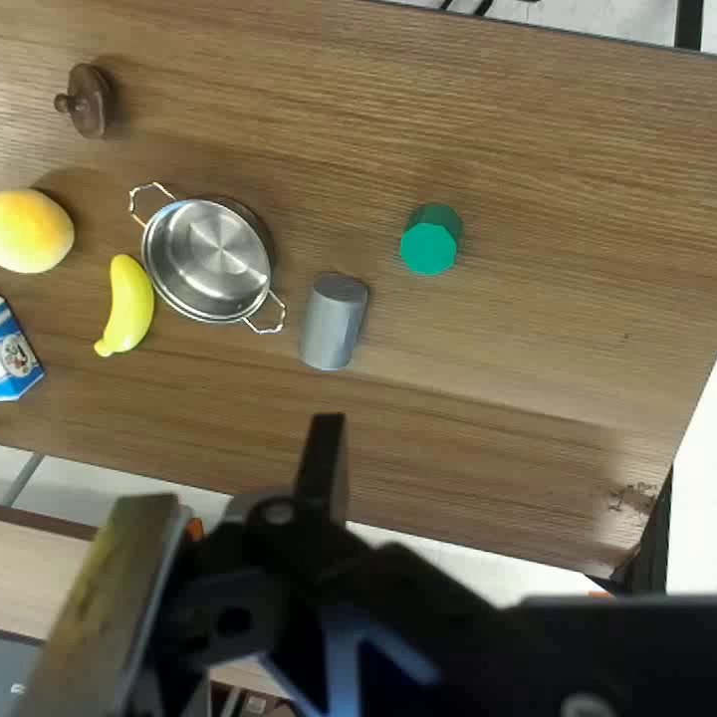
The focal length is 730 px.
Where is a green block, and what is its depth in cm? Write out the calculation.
Pixel: (428, 242)
Edge pixels: (403, 233), (457, 245)
Size in the image = sqrt((457 - 403)^2 + (245 - 233)^2) = 55 px
True size ≈ 3.8 cm
Distance = focal length * true size / size in the image = 730 * 3.8 / 55 = 50.4 cm
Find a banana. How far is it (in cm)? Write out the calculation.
Pixel: (131, 285)
Edge pixels: (119, 350), (137, 262)
Size in the image = sqrt((137 - 119)^2 + (350 - 262)^2) = 90 px
True size ≈ 7.4 cm
Distance = focal length * true size / size in the image = 730 * 7.4 / 90 = 60.0 cm
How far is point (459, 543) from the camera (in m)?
0.689
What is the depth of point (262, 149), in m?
0.519
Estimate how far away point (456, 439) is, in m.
0.626
